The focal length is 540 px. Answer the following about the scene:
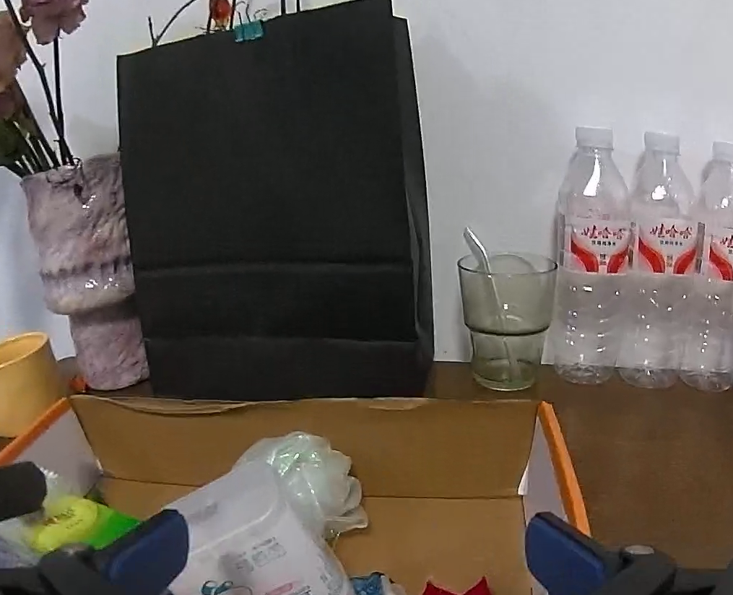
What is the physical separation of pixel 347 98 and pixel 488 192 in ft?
0.563

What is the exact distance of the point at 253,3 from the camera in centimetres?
46.7

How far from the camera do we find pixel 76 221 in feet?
1.485

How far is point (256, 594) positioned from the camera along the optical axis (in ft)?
0.607

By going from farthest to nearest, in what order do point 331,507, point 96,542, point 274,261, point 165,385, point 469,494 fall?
point 165,385 → point 274,261 → point 469,494 → point 331,507 → point 96,542

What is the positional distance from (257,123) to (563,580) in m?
0.376

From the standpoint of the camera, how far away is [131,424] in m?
0.343

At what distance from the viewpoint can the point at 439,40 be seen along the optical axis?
0.443 metres

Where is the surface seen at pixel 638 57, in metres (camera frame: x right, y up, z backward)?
(0.237, 0.223, -0.401)

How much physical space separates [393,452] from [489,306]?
17.0cm

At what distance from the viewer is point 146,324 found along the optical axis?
46.6 centimetres

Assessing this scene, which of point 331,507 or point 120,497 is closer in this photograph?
point 331,507

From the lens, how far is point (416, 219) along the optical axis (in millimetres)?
399

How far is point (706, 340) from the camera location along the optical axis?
0.416 metres

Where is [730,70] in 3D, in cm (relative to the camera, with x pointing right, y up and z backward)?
(32.6, 22.4, -37.6)

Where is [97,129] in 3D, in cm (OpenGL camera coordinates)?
(-30.6, 20.6, -54.8)

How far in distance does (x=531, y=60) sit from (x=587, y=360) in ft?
0.898

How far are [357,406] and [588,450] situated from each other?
0.599ft

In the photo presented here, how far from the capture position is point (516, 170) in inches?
18.36

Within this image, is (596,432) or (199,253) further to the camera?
(199,253)

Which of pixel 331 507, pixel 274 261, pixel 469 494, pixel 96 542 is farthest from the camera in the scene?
pixel 274 261

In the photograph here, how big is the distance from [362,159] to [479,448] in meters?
0.213

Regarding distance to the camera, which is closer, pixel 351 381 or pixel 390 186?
pixel 390 186
